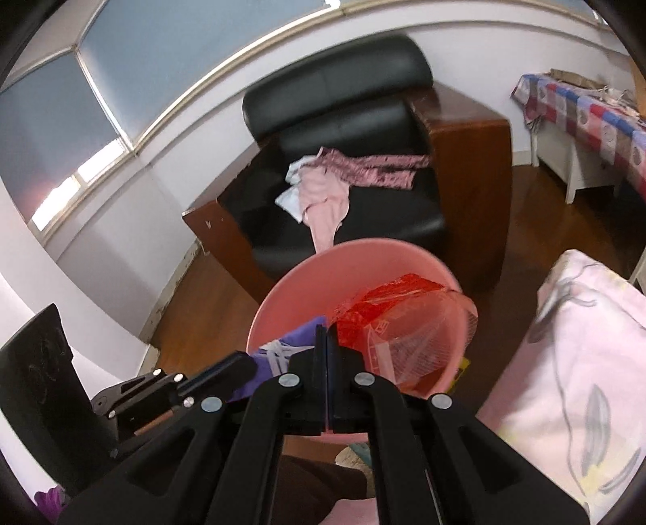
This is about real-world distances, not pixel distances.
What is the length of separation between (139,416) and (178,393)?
0.113ft

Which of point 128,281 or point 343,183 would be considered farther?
point 128,281

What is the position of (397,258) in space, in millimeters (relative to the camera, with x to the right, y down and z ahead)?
(85, -9, 280)

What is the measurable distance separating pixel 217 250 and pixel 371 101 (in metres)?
0.78

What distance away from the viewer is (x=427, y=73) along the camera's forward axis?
0.65 meters

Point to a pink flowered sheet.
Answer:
(585, 363)

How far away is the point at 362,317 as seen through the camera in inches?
5.91

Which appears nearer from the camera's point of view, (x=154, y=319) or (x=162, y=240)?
(x=154, y=319)

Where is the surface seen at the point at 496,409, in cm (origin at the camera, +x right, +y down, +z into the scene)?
(16.4, 13.7, 16.5)

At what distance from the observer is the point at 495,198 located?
44.7 centimetres

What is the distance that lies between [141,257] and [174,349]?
0.70 metres

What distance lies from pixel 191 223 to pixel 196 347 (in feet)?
2.26

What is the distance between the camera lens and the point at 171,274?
1.58m

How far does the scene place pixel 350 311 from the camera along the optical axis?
15.4cm

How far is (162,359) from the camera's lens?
1111 millimetres

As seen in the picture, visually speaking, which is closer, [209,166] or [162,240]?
[209,166]

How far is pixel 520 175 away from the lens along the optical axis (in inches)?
36.69

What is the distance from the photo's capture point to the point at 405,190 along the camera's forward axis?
59.5cm
